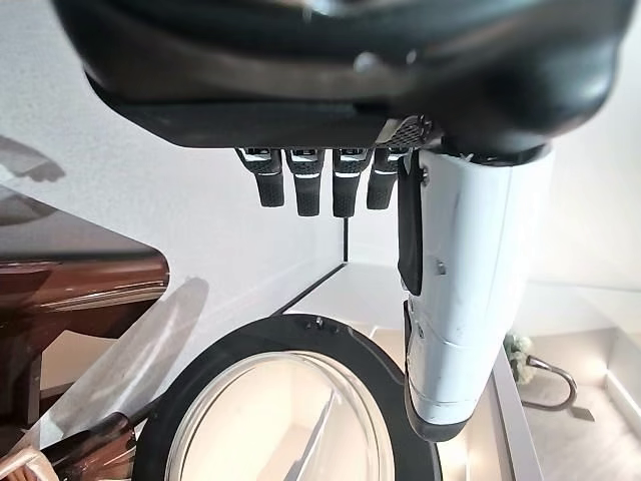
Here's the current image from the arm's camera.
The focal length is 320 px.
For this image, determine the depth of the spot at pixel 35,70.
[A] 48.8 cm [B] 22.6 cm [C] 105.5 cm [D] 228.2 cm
A

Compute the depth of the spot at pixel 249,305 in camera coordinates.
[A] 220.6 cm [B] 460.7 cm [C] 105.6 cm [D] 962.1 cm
C

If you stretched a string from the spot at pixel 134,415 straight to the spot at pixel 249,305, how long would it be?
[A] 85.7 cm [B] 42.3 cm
B

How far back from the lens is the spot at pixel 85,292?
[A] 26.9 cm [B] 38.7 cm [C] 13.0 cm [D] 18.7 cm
A

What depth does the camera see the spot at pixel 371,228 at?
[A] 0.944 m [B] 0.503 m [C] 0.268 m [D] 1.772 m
D

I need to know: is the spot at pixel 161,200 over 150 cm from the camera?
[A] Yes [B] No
B

